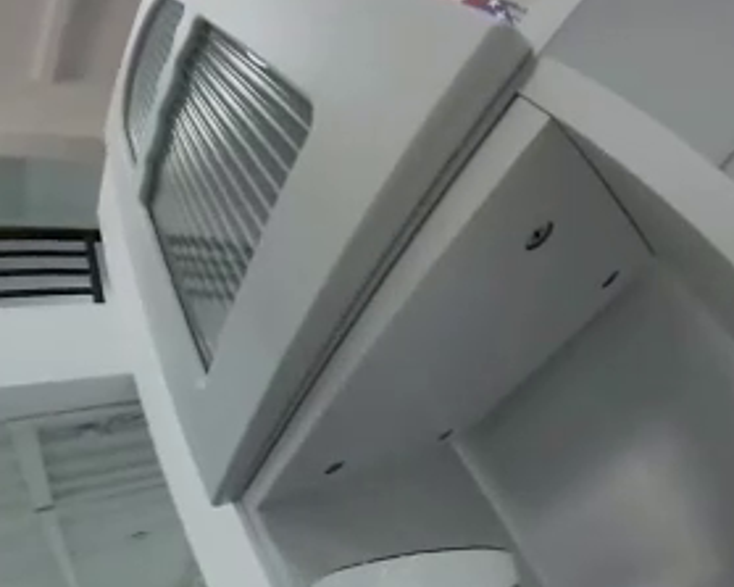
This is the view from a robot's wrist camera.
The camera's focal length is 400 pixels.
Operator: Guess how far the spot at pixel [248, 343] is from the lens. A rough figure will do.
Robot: 20 cm
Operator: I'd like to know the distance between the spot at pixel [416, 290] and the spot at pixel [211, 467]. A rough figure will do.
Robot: 18 cm
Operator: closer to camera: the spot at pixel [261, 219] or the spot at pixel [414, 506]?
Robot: the spot at pixel [261, 219]
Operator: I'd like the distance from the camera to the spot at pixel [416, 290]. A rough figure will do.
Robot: 15 cm
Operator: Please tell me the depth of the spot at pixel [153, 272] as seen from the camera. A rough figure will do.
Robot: 34 cm
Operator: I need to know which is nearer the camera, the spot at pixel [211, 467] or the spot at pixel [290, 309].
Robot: the spot at pixel [290, 309]
